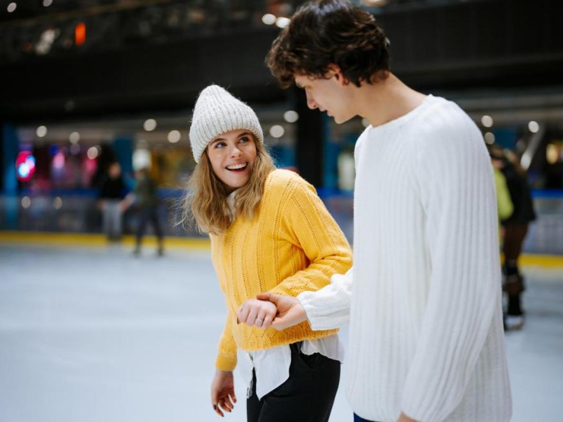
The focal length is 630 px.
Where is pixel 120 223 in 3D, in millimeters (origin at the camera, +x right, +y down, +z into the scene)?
(-3224, 241, 12610)

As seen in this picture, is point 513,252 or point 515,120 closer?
point 513,252

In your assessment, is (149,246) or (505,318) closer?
(505,318)

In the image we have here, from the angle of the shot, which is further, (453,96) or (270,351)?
(453,96)

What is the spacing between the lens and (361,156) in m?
1.01

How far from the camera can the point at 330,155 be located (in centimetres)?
1347

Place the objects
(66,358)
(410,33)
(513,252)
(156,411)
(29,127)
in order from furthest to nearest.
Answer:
(29,127) → (410,33) → (513,252) → (66,358) → (156,411)

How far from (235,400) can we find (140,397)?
1.97 meters

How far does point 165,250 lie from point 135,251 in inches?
37.4

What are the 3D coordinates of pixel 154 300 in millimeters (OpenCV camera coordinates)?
(-1314, 933, 6529)

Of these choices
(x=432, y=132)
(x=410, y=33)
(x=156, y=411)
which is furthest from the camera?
(x=410, y=33)

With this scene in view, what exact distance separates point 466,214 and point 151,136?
17.9 meters

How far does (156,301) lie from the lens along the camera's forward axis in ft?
21.3

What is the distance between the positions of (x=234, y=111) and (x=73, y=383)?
2924 mm

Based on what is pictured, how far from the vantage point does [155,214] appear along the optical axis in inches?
415

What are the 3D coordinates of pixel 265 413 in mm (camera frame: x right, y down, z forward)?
(-37, 473, 1472)

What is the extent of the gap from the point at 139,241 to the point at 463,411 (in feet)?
32.3

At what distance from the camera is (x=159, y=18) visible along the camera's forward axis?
13.7 m

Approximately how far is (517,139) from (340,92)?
11.4 m

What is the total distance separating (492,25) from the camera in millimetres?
9945

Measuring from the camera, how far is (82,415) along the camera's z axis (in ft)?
11.0

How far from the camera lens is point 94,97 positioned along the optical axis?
48.2 ft

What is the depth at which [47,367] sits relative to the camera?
4.25 meters
